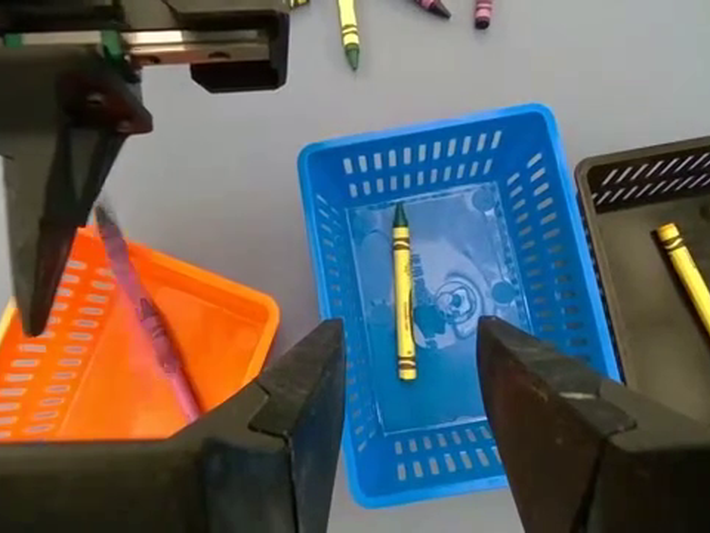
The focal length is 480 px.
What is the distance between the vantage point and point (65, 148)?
132 mm

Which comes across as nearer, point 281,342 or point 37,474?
point 37,474

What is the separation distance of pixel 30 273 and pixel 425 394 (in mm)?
180

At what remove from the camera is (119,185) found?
0.906 ft

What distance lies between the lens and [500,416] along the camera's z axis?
3.59 inches

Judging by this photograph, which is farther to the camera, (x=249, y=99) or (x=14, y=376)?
(x=249, y=99)

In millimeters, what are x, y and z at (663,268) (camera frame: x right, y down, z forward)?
(160, 1, 247)

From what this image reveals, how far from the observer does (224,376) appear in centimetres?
25.4

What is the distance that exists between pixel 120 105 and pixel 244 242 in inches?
5.04

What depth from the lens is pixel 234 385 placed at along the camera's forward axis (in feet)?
0.830

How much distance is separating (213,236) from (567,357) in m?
0.220

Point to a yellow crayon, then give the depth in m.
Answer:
[401, 302], 0.246 m

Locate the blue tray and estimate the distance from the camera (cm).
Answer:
(542, 222), 22.4 cm

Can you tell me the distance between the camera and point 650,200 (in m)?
0.245

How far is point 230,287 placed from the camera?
0.667 feet

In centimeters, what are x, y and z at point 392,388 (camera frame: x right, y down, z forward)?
(1.9, 6.2, 24.7)

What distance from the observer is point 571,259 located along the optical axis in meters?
0.203

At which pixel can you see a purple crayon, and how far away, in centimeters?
(147, 320), 25.3 centimeters

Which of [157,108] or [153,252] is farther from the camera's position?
[157,108]

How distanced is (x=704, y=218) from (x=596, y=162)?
95mm
